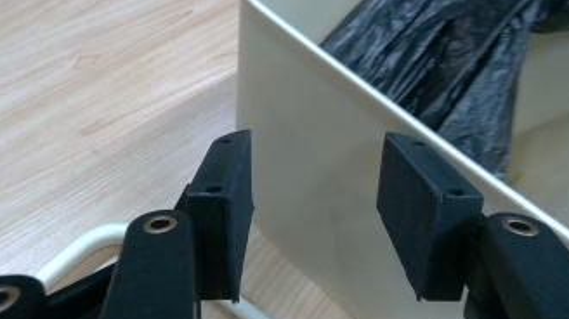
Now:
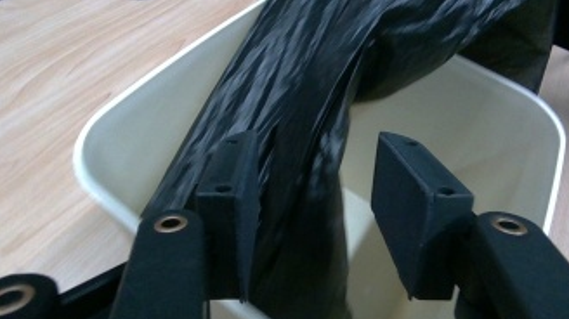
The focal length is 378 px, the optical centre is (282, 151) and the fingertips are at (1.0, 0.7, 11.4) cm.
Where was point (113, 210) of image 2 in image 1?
[285, 27]
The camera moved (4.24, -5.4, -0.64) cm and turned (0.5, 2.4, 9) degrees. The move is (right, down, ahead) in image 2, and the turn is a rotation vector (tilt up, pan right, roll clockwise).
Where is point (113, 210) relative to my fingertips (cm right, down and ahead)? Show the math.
Match in image 1: (285, 27)
Lens distortion: small
Corrected for the turn = (285, 27) rotated by (-0.5, -2.4, -9) degrees = (250, 33)
Disparity in y = 33 - 210 = -177 px
Pixels from centre = 33 - 151 = -118 px
Depth = (focal length * move down - pixels from centre * move ahead) / disparity = (378 * (-5.4) - (-118) * (-0.64)) / (-177) = (-2041.2 - 75.52) / (-177) = -2116.72 / (-177) = 12.0 cm
Right of the camera = (x - centre x) * depth / focal length = (113 - 282) * 12.0 / 378 = -5.4 cm
Down from the camera = (y - centre y) * depth / focal length = (210 - 151) * 12.0 / 378 = 1.9 cm
Offset = (right, down, depth) - fingertips = (-5.4, 1.9, 12.0) - (1.0, 0.7, 11.4) = (-6.4, 1.2, 0.6) cm
If I closed now, would that point be between the fingertips? no
